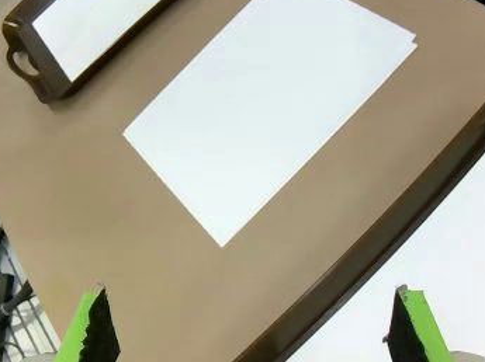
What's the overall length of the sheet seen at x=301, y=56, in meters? 0.302 m
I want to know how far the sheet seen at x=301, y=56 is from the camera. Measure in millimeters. 565 mm
